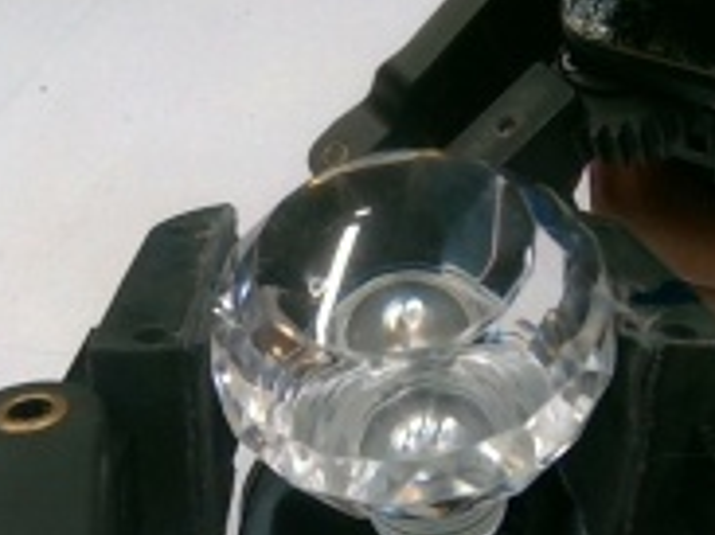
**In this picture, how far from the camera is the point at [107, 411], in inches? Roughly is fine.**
Estimated at 3in.

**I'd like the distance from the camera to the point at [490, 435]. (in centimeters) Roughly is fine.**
Maybe 8cm.

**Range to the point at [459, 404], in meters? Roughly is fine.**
Close to 0.08m.

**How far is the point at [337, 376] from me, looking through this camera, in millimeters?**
86mm from the camera.

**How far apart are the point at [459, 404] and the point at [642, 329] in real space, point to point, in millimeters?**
Roughly 21mm.

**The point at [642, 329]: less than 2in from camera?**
No

